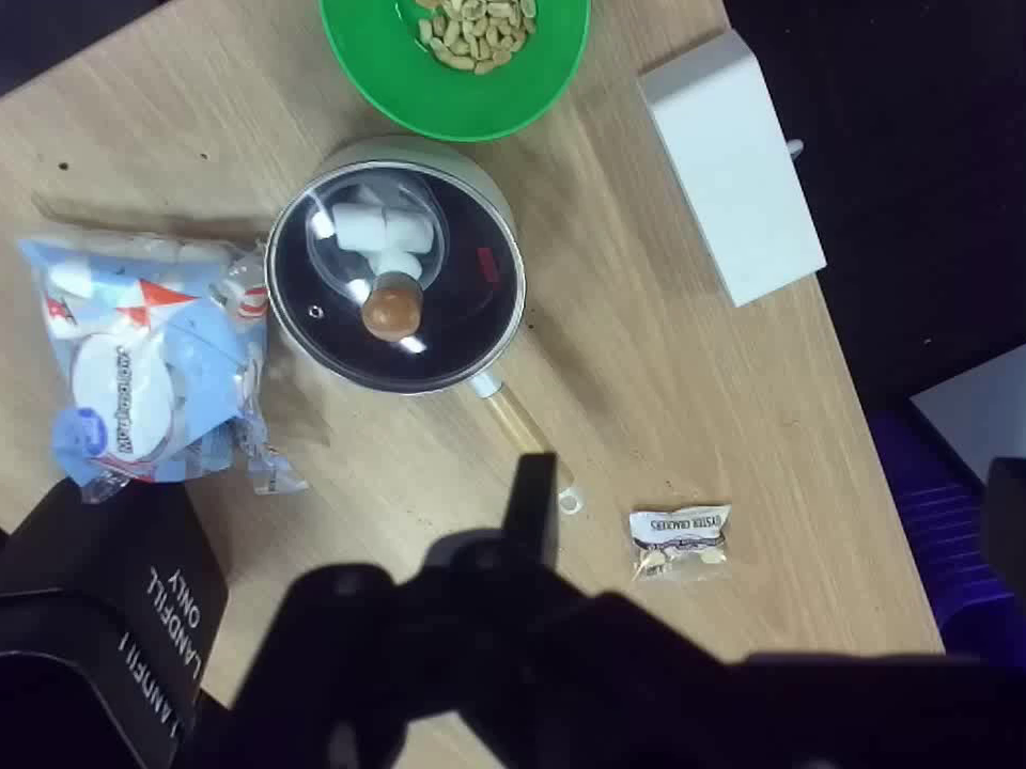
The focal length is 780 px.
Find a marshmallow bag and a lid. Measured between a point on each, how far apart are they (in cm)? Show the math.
Marshmallow bag: at (150, 362), depth ≈ 53.5 cm
Lid: at (457, 325), depth ≈ 54.4 cm
Gap in the image plane ≈ 20.9 cm
Depth gap = 54.4 - 53.5 = 0.9 cm
Total distance = √(gap in the image plane² + depth gap²) = √(20.9² + 0.9²) = 20.9 cm
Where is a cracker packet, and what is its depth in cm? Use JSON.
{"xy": [681, 544], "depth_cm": 78.6}
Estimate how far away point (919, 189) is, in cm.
142.9
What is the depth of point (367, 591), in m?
0.105
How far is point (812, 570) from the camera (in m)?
0.846
